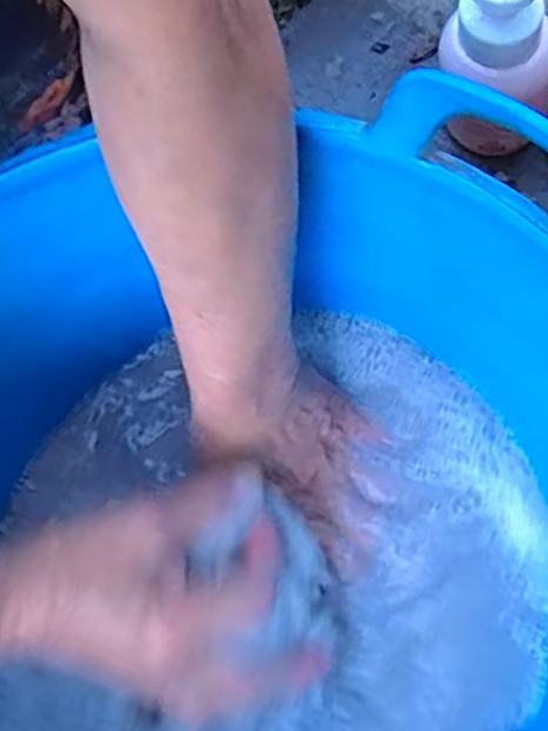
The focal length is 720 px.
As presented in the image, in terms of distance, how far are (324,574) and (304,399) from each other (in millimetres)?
90

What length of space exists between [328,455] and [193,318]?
13.0cm

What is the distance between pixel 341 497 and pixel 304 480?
0.024 m

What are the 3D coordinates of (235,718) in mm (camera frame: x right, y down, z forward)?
(-11, 157, 384)

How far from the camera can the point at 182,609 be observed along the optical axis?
0.338 meters

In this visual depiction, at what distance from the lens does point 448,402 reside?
1.274 ft

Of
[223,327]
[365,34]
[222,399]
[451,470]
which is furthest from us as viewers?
[365,34]

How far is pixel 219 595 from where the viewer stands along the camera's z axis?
34.4 cm

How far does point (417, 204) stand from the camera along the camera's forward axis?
0.292 m

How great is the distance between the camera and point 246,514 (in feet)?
1.177

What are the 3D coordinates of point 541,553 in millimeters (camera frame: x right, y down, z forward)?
(138, 94, 373)

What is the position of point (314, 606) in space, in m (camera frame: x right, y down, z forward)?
(0.025, 0.113, 0.387)

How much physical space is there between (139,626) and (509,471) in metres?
0.181

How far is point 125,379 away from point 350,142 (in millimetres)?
207

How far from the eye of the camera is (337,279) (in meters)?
0.383

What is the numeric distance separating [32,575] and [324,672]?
15.4 cm

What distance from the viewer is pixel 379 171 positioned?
287mm

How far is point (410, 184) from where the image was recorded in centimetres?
28.3

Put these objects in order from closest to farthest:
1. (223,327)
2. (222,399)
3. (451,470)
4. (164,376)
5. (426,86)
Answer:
(426,86) → (223,327) → (222,399) → (451,470) → (164,376)

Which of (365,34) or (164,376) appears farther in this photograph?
(365,34)

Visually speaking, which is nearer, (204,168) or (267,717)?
(204,168)

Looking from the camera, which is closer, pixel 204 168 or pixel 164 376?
pixel 204 168

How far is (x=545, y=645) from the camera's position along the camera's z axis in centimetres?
37.8
